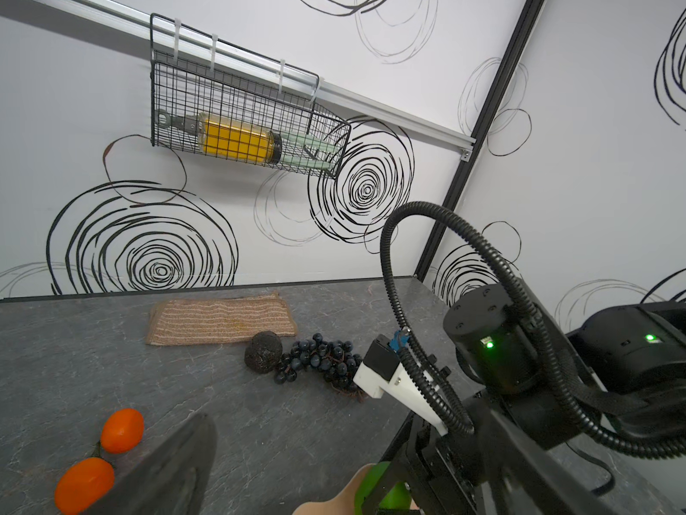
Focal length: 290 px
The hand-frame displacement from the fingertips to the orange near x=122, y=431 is 25 centimeters left, 22 centimeters down and 15 centimeters forward.
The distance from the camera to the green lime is 26 centimeters.
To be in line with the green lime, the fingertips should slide 4 centimeters right.
